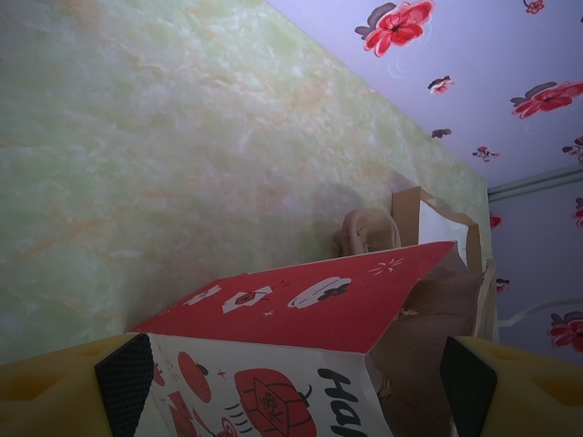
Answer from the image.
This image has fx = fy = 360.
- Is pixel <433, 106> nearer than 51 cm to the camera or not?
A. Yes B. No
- B
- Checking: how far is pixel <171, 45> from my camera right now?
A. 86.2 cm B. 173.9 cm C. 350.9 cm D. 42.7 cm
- D
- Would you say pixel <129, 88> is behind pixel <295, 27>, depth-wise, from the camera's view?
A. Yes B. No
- B
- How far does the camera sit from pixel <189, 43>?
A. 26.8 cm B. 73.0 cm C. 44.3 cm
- C
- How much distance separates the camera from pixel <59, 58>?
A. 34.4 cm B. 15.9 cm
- A
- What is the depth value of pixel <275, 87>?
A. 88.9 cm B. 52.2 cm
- B
